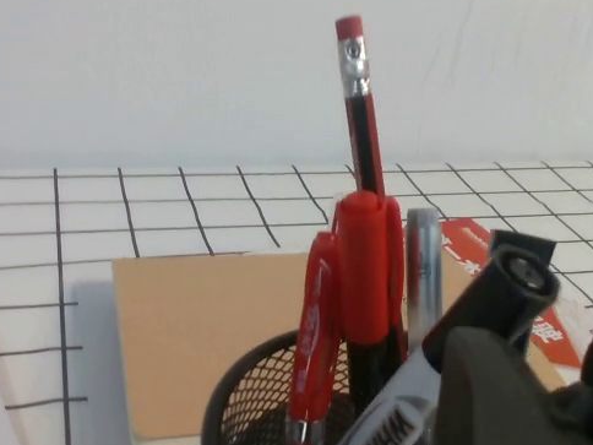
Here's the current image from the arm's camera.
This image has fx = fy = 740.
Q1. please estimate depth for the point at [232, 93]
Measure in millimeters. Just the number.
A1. 584

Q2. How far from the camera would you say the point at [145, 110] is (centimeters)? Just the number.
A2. 57.2

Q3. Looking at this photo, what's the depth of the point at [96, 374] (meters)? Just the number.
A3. 0.379

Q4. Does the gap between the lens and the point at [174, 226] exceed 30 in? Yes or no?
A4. no

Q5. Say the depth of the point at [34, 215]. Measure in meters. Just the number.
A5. 0.511

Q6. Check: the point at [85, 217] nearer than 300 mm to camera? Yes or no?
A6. no

